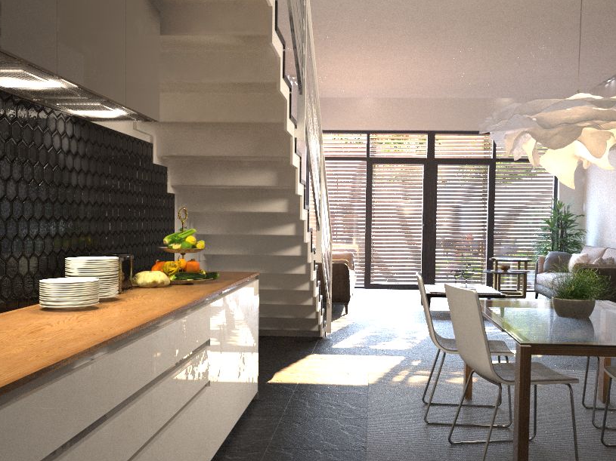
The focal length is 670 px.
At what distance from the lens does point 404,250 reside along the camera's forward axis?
12.3 meters

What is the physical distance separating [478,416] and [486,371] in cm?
105

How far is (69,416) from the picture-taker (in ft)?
5.74

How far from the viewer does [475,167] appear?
12145 mm

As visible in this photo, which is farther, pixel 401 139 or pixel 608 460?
pixel 401 139

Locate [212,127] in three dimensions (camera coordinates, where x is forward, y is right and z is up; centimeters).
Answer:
(414, -58, 63)

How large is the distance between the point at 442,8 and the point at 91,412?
19.7ft

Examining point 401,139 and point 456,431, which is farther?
point 401,139

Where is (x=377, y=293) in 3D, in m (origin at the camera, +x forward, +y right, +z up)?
(11.44, 1.20, -1.09)

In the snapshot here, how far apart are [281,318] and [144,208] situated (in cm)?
280

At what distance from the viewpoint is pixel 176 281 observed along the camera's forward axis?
3.66 metres

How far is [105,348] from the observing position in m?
2.04

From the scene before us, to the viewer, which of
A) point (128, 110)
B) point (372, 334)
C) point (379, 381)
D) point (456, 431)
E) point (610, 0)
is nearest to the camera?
point (128, 110)

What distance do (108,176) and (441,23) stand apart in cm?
498

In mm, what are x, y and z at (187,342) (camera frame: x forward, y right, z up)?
(2853, -514, -479)

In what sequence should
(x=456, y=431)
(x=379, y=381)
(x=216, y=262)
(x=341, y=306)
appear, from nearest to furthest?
(x=456, y=431)
(x=379, y=381)
(x=216, y=262)
(x=341, y=306)

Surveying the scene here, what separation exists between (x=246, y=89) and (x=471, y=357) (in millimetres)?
1918

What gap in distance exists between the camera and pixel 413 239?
12.3 metres

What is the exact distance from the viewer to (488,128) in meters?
3.70

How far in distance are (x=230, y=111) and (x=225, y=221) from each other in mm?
1370

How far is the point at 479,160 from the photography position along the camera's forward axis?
1207 centimetres

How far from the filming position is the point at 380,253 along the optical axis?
486 inches

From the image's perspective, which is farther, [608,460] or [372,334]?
[372,334]
